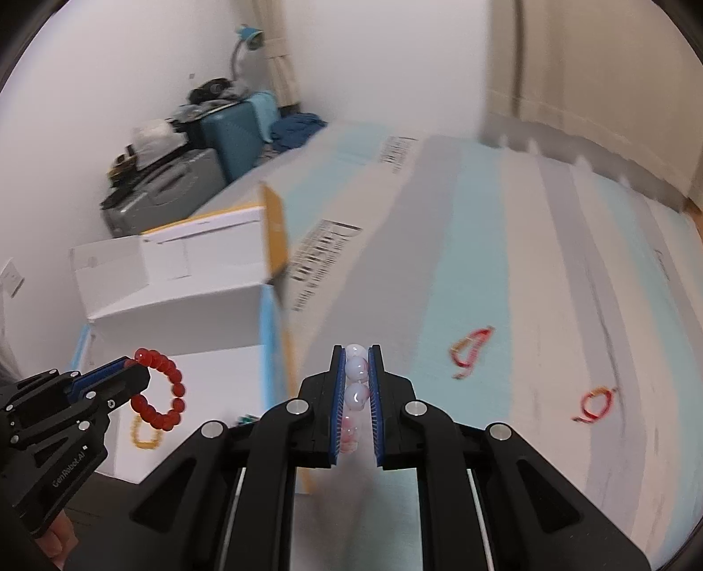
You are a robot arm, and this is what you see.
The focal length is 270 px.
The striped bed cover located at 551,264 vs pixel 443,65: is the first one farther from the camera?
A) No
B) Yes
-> A)
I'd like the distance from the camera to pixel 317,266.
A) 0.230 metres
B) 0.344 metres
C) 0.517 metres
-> C)
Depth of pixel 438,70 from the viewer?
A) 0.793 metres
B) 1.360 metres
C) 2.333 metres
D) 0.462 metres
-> A)
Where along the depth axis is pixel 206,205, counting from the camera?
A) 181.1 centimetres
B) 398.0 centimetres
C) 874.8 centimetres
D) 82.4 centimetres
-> D)
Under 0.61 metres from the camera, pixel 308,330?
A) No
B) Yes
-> B)
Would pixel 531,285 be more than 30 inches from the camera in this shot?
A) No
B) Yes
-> A)
